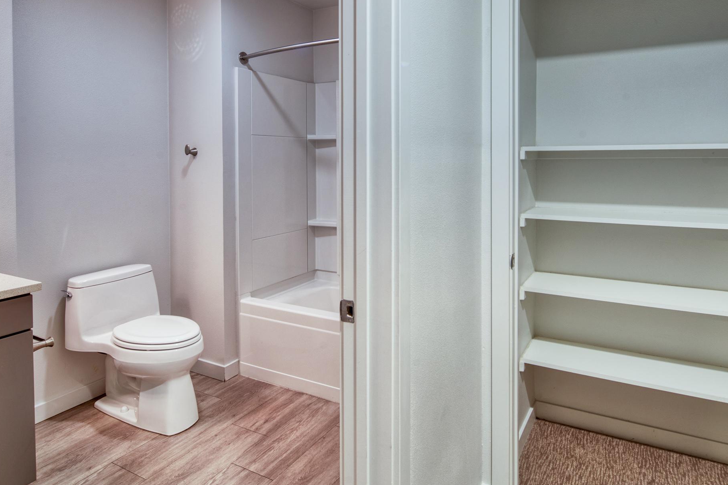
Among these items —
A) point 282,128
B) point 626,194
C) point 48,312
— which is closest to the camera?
point 626,194

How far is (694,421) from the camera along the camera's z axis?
2087 mm

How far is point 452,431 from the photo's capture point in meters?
1.52

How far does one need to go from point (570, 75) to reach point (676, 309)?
3.67 ft

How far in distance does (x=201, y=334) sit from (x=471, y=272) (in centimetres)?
169

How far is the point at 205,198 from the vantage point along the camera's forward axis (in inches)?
113

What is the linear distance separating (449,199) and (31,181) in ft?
6.83

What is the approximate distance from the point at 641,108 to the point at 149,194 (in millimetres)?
2637

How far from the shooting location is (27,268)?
7.90ft

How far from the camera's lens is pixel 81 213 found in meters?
2.60

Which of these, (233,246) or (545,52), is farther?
(233,246)

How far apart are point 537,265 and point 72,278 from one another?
2.31 m

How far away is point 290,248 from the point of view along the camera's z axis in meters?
3.34

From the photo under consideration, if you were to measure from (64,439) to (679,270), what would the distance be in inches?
113

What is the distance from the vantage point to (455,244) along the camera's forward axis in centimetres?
148

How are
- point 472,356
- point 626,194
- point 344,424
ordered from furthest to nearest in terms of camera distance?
point 626,194
point 472,356
point 344,424

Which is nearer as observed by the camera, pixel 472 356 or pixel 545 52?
pixel 472 356

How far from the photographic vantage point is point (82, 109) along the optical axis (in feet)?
8.36

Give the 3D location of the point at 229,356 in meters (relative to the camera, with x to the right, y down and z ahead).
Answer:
(-0.80, 0.67, 2.97)

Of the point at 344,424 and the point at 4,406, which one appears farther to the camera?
the point at 4,406

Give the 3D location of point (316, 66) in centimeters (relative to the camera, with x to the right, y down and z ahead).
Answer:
(-34, -127, 347)

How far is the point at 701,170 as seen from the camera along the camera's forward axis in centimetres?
196

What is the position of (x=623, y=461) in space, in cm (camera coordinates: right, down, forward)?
(111, 93, 208)
